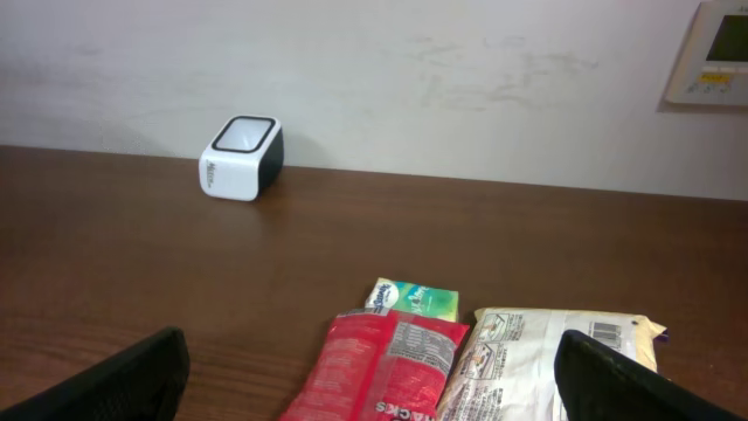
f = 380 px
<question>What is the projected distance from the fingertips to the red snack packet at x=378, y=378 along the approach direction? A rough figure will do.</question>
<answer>10 centimetres.</answer>
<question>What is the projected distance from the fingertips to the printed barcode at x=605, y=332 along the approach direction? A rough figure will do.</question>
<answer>12 centimetres.</answer>
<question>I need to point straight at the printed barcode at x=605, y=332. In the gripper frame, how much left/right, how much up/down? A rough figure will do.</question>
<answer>16 centimetres to the right, 11 centimetres down.</answer>
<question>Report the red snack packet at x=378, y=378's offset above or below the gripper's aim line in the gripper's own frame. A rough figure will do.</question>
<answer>12 centimetres down.</answer>
